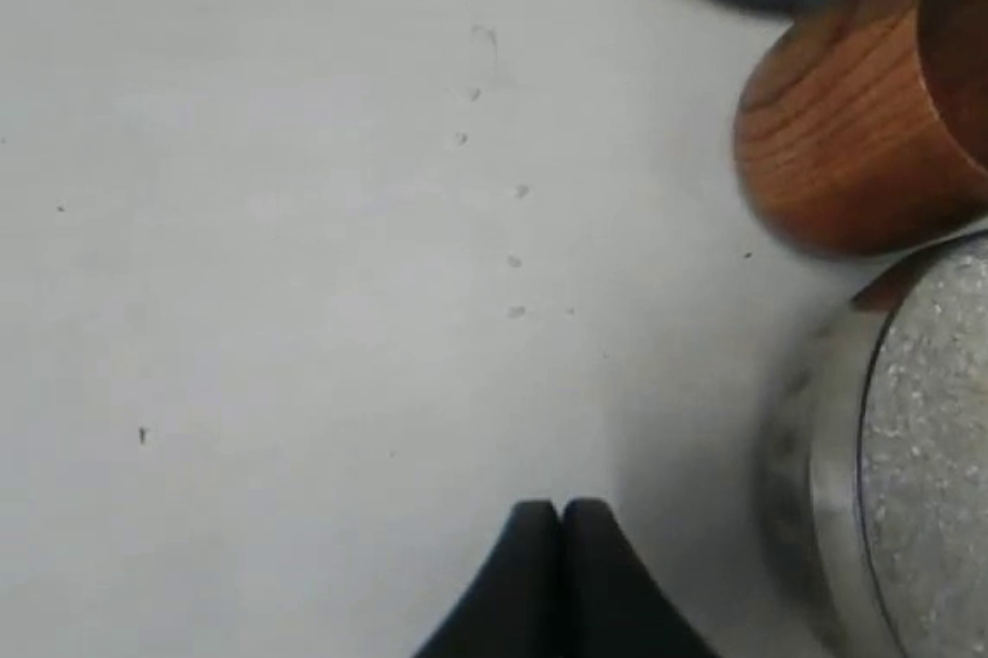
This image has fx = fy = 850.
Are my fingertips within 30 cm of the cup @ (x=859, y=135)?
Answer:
Yes
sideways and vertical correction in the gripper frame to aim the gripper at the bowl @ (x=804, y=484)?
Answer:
6 cm to the right, then 4 cm down
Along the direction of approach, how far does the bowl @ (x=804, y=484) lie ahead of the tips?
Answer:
8 cm
